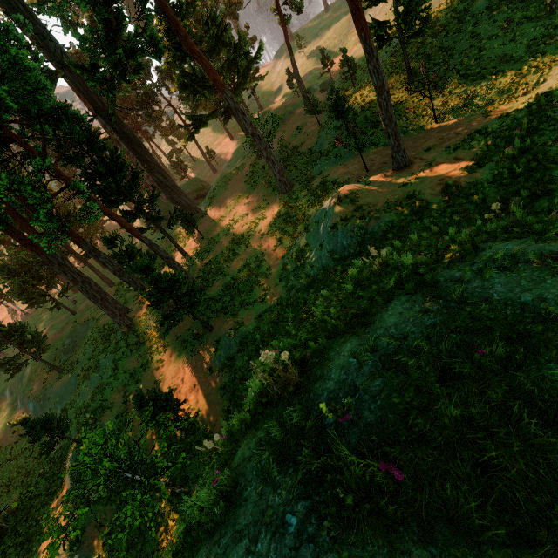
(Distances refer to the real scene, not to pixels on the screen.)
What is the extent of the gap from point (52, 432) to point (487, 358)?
19.8 meters

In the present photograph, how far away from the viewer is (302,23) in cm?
6475

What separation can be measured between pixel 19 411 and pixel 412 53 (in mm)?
47957

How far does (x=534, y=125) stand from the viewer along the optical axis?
10406mm

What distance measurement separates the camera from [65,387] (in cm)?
2462

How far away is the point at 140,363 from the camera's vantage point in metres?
18.9

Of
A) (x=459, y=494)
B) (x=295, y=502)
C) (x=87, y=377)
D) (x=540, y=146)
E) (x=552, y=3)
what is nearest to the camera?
(x=459, y=494)

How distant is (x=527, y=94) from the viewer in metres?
12.6

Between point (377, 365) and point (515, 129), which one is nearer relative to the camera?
point (377, 365)

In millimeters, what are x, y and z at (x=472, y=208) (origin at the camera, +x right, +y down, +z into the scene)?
(6779, -2453, 9750)

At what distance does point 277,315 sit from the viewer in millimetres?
14586

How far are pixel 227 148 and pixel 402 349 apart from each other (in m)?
58.9

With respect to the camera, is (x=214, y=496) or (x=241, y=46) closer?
(x=214, y=496)

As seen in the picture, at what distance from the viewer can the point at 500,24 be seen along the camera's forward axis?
1586 centimetres

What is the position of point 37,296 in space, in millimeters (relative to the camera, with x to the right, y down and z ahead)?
(-26192, 1942, 30312)

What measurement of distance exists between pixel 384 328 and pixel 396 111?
68.5 feet

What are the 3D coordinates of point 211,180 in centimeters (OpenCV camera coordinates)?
(-1139, -1668, 4703)

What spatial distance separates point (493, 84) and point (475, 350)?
60.7 feet

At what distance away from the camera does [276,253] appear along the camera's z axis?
19.6 meters

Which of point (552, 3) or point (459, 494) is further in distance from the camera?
point (552, 3)

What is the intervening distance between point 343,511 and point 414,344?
1.71 m

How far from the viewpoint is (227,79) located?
93.1 ft

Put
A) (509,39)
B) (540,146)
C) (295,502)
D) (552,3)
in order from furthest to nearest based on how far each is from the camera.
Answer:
1. (509,39)
2. (552,3)
3. (540,146)
4. (295,502)
